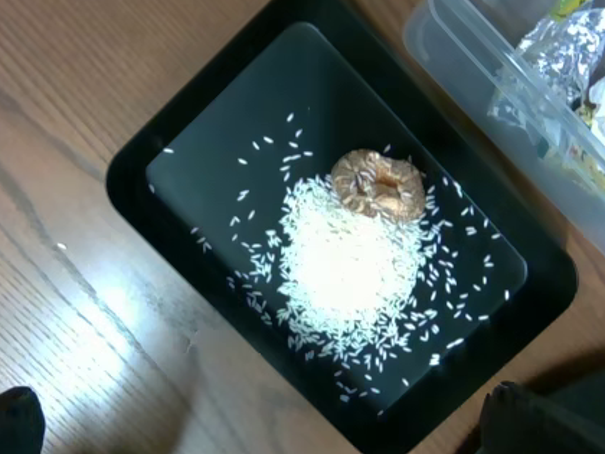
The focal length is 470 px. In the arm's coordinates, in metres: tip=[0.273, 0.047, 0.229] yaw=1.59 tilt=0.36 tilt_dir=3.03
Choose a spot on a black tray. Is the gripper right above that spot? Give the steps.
Black tray: at (307, 69)
Where the gripper would land: (245, 259)
Offset right in the picture ≈ 0.041 m
Offset up in the picture ≈ 0.130 m
Picture right, in the arm's axes = (cos(yaw), sin(yaw)) = (cos(1.59), sin(1.59)) = (-0.019, 1.000)
Picture up, in the arm's axes = (-sin(yaw), cos(yaw)) = (-1.000, -0.019)
Move = offset right × picture right + offset up × picture up = 0.041 × (-0.019, 1.000) + 0.130 × (-1.000, -0.019) = (-0.131, 0.039) m
New position = tip + move = (0.273, 0.047) + (-0.131, 0.039) = (0.142, 0.086) m
Distance to move = √((-0.131)² + 0.039²) = 0.137 m
Lined up (within 0.02 m)? 0.137 ≥ 0.02, so no
